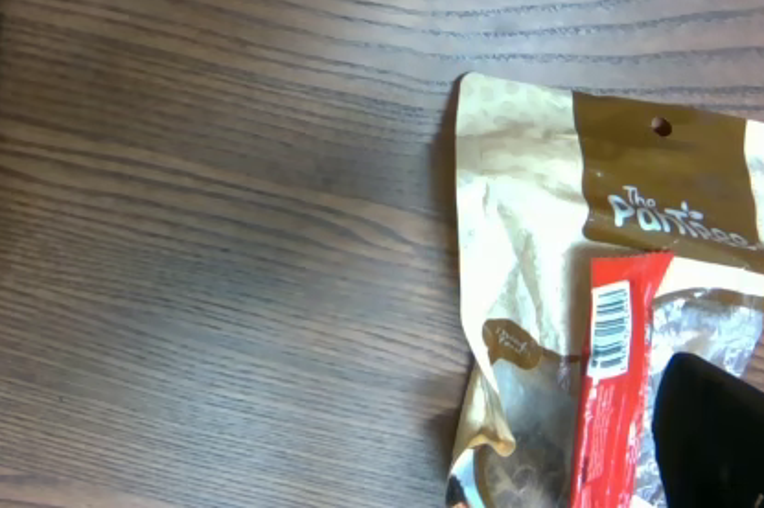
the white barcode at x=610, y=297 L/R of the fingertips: right
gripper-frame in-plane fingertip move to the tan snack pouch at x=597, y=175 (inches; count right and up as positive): (4.1, -0.8)
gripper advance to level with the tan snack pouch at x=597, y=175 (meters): 0.123
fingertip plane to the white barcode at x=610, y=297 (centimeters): 9.4
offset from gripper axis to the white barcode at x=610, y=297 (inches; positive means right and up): (4.1, -2.1)
